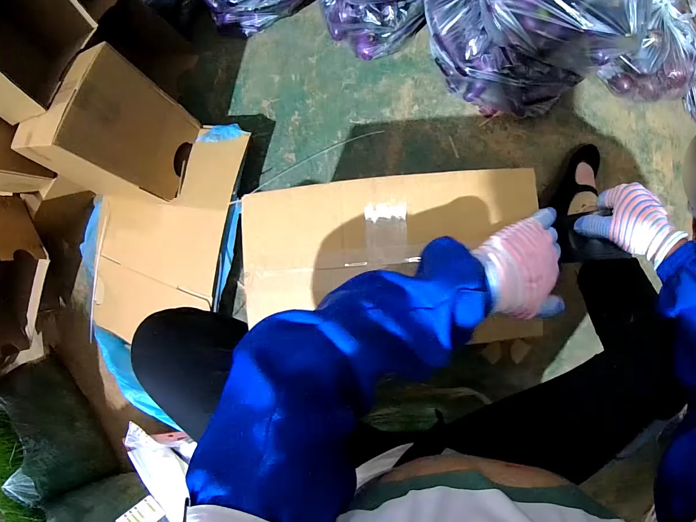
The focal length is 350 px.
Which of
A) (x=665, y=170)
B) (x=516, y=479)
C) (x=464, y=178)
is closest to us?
(x=516, y=479)

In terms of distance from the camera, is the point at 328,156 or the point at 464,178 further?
the point at 328,156

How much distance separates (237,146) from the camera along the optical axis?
0.656 metres

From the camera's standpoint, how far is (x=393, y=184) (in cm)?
37.8

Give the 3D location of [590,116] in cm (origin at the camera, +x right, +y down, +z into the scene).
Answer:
(52.2, -32.2, 58.8)

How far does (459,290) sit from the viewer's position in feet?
0.813

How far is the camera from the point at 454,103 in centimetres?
65.6

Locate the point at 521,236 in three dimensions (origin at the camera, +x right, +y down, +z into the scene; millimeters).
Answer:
(172, -24, 318)

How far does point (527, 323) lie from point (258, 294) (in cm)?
30.7

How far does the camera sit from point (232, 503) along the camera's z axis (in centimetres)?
15.5

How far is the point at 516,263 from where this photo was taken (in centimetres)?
30.8

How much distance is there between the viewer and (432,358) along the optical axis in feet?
0.834

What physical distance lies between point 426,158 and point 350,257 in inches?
15.02

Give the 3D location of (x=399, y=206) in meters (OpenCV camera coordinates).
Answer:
(0.055, -0.059, 0.376)

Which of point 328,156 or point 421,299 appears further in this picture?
point 328,156

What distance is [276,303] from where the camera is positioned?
408mm

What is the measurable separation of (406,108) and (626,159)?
0.510m

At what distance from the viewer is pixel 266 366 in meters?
0.223

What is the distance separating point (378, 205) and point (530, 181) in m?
0.171

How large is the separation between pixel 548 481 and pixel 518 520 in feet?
0.158

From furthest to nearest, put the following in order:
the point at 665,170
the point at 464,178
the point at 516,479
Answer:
the point at 665,170
the point at 464,178
the point at 516,479

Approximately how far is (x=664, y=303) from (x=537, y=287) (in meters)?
0.141
